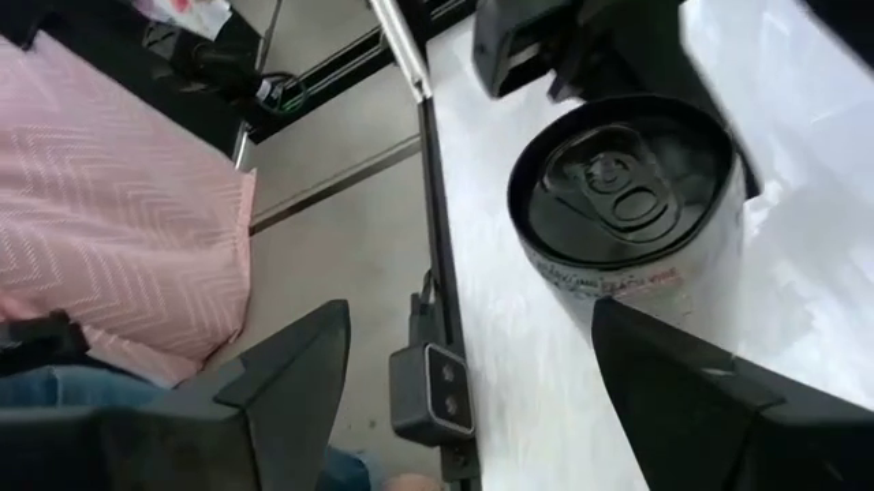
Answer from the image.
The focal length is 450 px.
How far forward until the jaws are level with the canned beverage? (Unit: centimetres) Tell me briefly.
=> Estimated 1.4 cm.
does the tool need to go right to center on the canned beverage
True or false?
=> True
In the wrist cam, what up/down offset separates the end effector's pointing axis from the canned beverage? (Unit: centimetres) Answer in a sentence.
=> You need 3.0 cm up.
